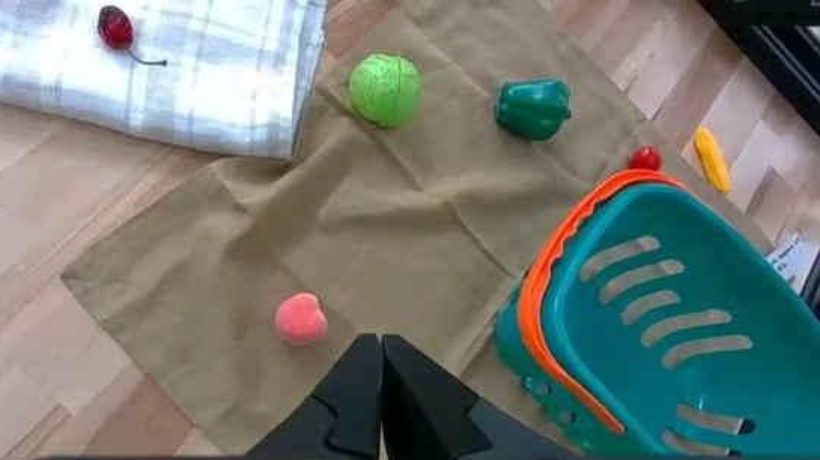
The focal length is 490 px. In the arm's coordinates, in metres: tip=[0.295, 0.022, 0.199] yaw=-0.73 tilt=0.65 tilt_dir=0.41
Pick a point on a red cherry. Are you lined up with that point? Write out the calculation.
Red cherry: pixel (646, 158)
Going straight down, the gripper lands at: (261, 378)
Offset right in the image ≈ 0.326 m
Offset up in the image ≈ 0.188 m
Image right, in the arm's axes = (cos(yaw), sin(yaw)) = (cos(-0.73), sin(-0.73)) = (0.745, -0.667)
Image up, in the arm's axes = (-sin(yaw), cos(yaw)) = (0.667, 0.745)
Move = offset right × image right + offset up × image up = 0.326 × (0.745, -0.667) + 0.188 × (0.667, 0.745) = (0.368, -0.077) m
Target = tip + move = (0.295, 0.022) + (0.368, -0.077) = (0.663, -0.055) m
Distance to move = √(0.368² + (-0.077)²) = 0.376 m
Lined up (within 0.02 m)? 0.376 ≥ 0.02, so no
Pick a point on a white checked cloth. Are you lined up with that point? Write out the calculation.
White checked cloth: pixel (17, 51)
Going straight down, the gripper lands at: (261, 378)
Offset right in the image ≈ -0.152 m
Offset up in the image ≈ 0.185 m
Image right, in the arm's axes = (cos(yaw), sin(yaw)) = (cos(-0.73), sin(-0.73)) = (0.745, -0.667)
Image up, in the arm's axes = (-sin(yaw), cos(yaw)) = (0.667, 0.745)
Move = offset right × image right + offset up × image up = -0.152 × (0.745, -0.667) + 0.185 × (0.667, 0.745) = (0.010, 0.239) m
Target = tip + move = (0.295, 0.022) + (0.010, 0.239) = (0.305, 0.261) m
Distance to move = √(0.010² + 0.239²) = 0.239 m
Lined up (within 0.02 m)? 0.239 ≥ 0.02, so no
